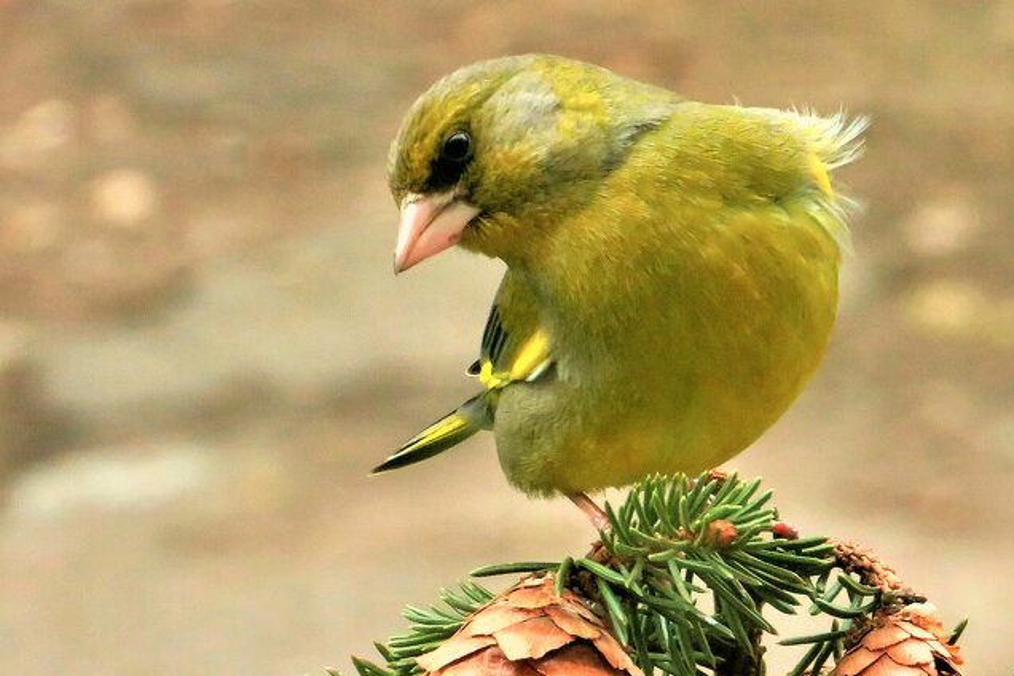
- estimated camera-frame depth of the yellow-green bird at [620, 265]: 42.2 centimetres.
